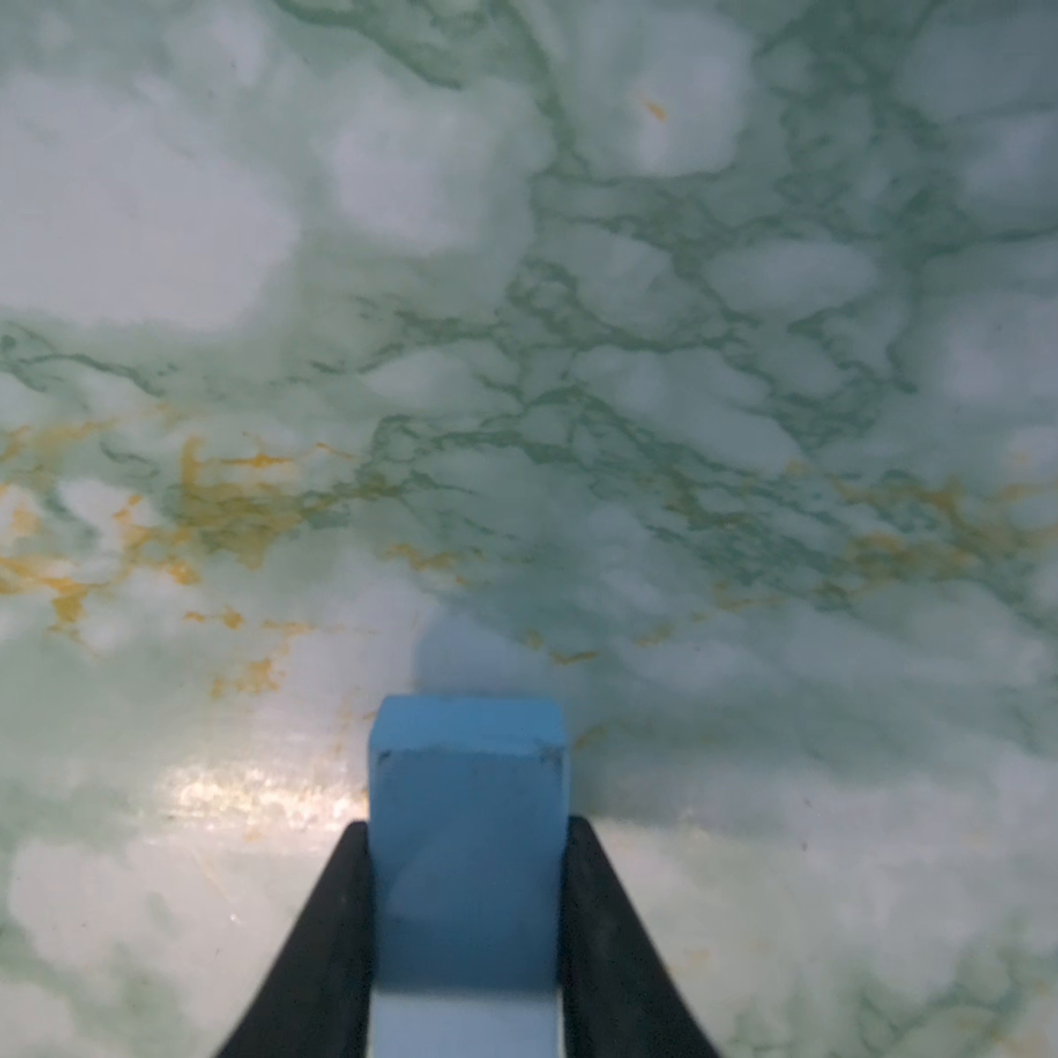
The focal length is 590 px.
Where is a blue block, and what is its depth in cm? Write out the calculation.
Location: (466, 758)
Edge pixels: (370, 843), (564, 846)
Span in the image = sqrt((564 - 370)^2 + (846 - 843)^2) = 194 px
True span: about 2.6 cm
Depth = focal length * true span / span in the image = 590 * 2.6 / 194 = 7.9 cm
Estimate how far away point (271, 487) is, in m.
0.101
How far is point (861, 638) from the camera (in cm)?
9.9
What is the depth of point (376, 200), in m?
0.094
